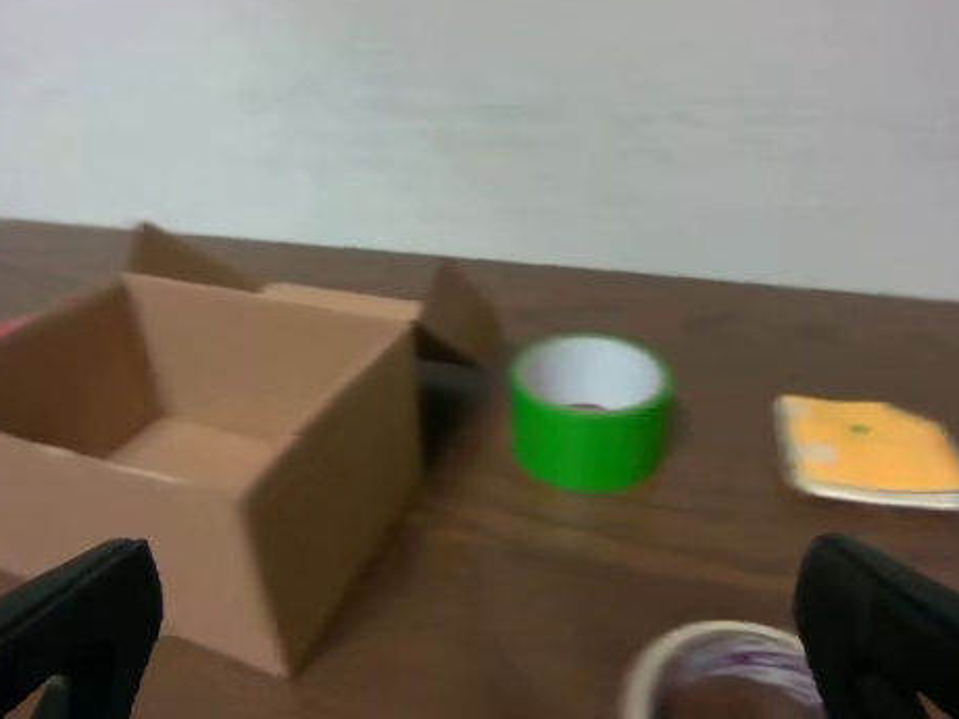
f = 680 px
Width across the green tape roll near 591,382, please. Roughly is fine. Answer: 8 cm.
